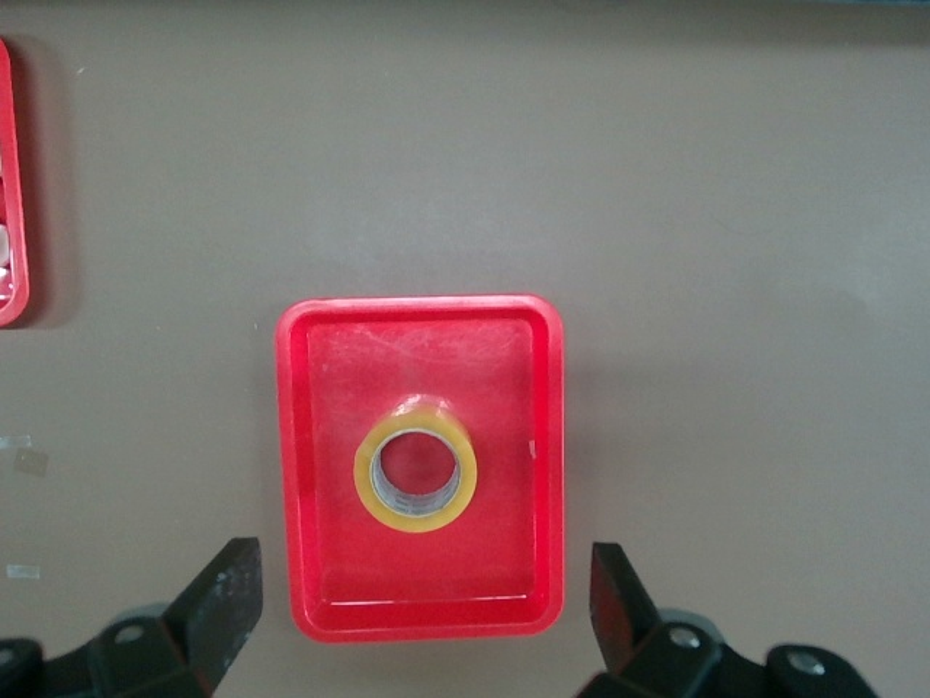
If only a small patch of counter is free, is the tape the worse one to put there rather than the plain red tray at (483, 575)? Format: JSON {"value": "no"}
Is a small cleared corner of the counter enough for the plain red tray at (483, 575) if it's enough for the tape? Format: JSON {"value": "no"}
